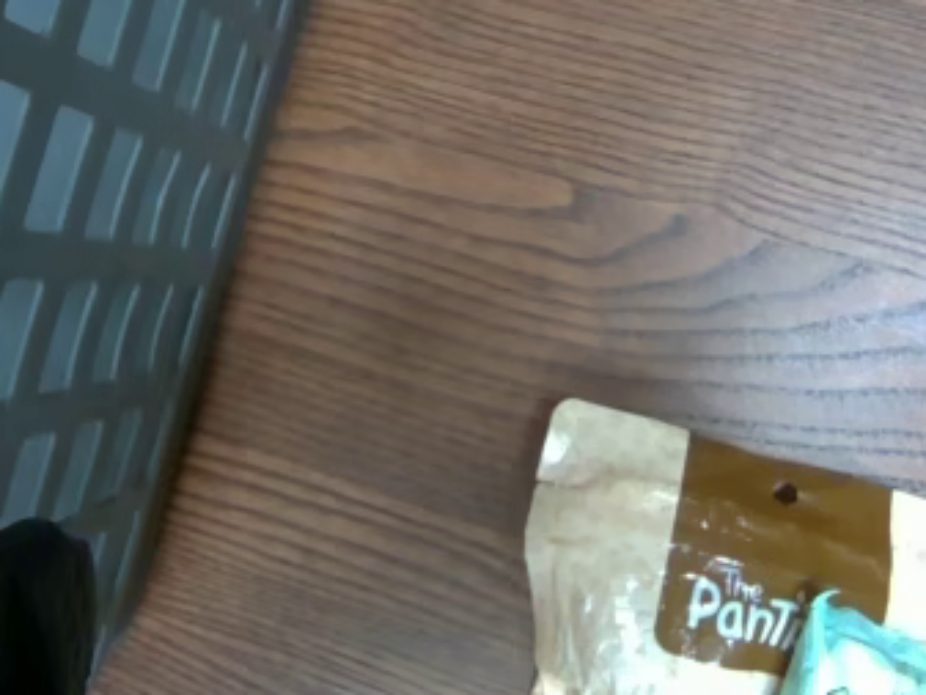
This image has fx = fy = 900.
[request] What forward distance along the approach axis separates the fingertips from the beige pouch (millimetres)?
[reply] 133
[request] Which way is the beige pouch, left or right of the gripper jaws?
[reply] right
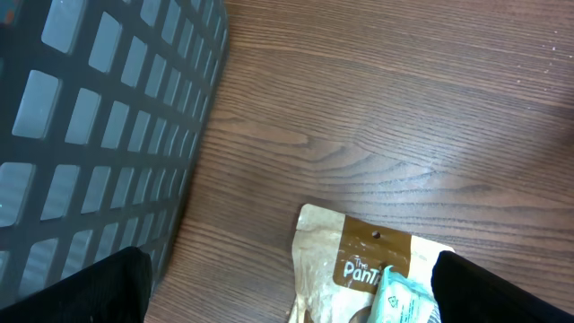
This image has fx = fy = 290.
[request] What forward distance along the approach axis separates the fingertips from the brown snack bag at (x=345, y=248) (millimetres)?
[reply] 137
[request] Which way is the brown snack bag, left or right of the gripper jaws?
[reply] right
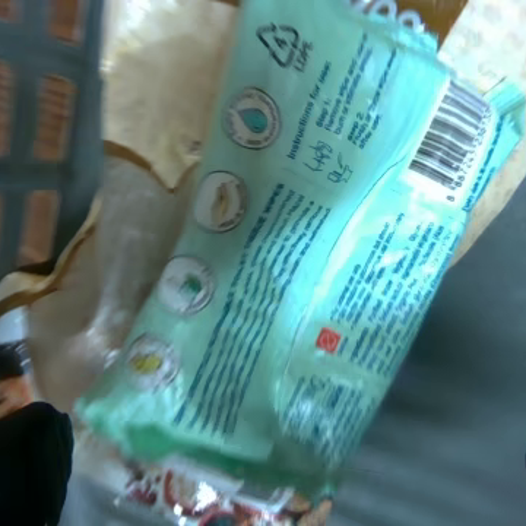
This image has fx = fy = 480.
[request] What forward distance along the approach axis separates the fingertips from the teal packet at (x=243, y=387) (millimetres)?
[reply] 20
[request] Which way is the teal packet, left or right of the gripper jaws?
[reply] left
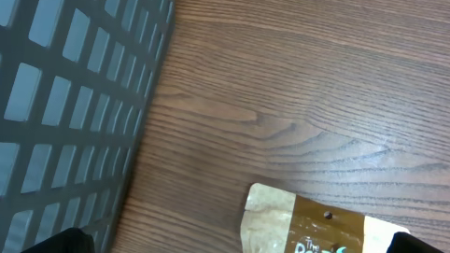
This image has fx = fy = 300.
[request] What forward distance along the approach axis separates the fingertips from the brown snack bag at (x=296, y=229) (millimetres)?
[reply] 138
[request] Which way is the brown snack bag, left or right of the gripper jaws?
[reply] right
